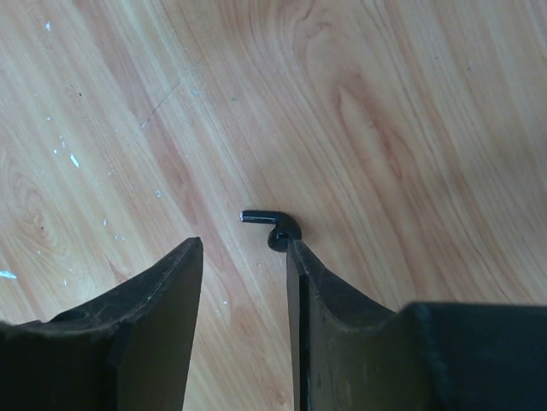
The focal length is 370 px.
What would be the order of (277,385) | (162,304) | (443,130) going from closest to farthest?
(162,304), (443,130), (277,385)

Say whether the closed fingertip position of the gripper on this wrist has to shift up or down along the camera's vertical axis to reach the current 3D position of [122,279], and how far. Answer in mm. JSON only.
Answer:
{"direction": "down", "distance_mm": 27}

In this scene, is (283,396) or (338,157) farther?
(283,396)

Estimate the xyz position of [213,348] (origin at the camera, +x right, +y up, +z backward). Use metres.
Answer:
(-0.035, -0.083, -0.210)

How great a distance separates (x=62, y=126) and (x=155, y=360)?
166 millimetres

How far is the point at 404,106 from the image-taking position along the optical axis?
6.19 inches

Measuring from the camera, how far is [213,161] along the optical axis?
0.598 ft

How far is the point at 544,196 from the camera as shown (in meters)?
0.154

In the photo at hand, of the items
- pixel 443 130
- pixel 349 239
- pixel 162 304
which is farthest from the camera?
pixel 349 239

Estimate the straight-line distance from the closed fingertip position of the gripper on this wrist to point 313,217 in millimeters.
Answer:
45

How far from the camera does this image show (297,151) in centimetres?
17.2

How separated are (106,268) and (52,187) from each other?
0.186ft

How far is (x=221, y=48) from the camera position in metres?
0.168

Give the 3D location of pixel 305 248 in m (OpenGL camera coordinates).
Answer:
(0.011, -0.015, -0.125)

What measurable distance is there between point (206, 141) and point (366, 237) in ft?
0.295

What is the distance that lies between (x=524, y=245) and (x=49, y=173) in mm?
244

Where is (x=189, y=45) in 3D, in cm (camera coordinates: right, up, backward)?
(-4.0, 7.5, -17.1)

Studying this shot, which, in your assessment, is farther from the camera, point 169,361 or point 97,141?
point 97,141

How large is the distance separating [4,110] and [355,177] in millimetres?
201

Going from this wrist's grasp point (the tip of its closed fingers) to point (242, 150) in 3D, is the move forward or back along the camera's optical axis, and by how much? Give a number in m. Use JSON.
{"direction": "forward", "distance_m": 0.029}

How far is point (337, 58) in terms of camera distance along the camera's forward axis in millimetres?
158

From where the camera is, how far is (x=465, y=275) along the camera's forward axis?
0.169m

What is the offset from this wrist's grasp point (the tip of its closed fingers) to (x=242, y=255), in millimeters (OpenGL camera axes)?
(-3, -9, -43)

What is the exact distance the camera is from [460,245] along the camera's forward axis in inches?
6.54

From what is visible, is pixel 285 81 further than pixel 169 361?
Yes

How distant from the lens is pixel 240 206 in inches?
7.28

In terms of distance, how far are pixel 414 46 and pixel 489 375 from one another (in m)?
0.149
